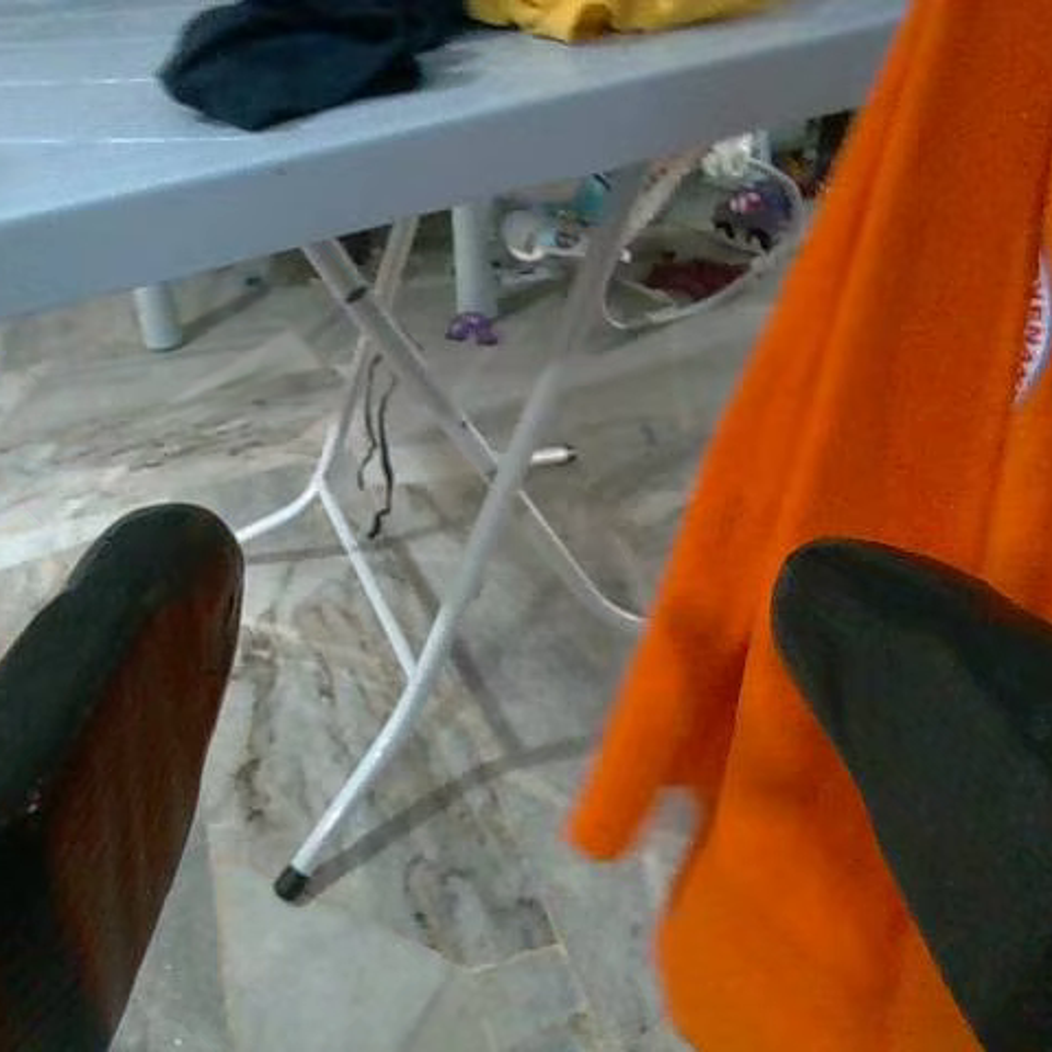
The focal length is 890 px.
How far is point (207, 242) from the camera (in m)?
0.38
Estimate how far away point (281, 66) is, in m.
0.41
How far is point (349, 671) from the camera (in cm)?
109.9
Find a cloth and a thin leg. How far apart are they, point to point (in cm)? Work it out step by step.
Cloth: pixel (255, 64), depth: about 40.8 cm
Thin leg: pixel (581, 305), depth: about 72.4 cm
Difference in the image plane: about 19.3 cm
Depth difference = 72.4 - 40.8 = 31.6 cm
Straight-line distance = sqrt(difference in the image plane^2 + depth difference^2) = sqrt(19.3^2 + 31.6^2) = 37.0 cm
